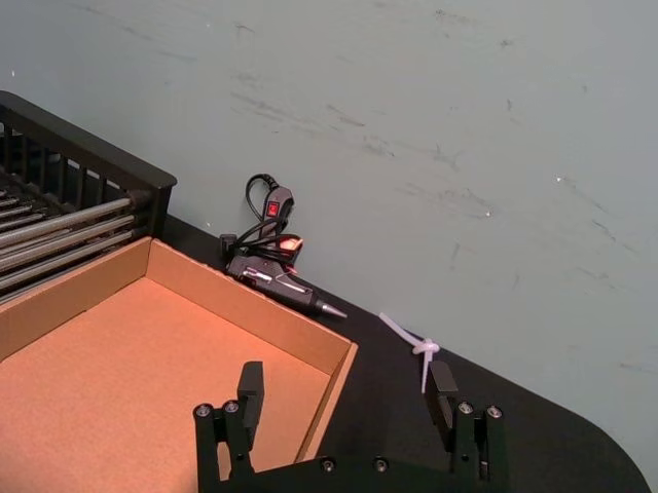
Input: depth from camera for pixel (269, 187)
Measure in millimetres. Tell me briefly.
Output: Around 414 millimetres.
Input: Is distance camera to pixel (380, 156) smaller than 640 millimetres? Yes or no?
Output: yes
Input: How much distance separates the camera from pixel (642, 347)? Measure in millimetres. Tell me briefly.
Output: Maybe 370 millimetres.
